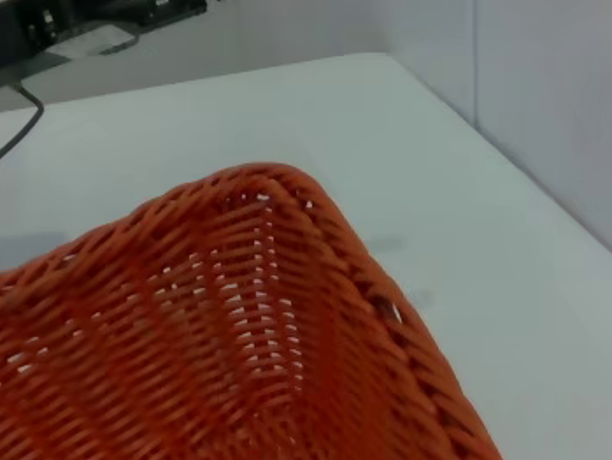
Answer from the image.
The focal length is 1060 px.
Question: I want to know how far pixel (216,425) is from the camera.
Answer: 498 millimeters

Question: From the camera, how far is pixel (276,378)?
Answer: 503 millimeters

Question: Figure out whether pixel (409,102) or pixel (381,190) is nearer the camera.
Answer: pixel (381,190)

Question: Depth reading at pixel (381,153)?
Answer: 773 millimeters

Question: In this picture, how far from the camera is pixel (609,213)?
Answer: 587 millimeters

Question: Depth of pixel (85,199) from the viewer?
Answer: 762 millimeters

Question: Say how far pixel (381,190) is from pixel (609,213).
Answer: 178 millimeters

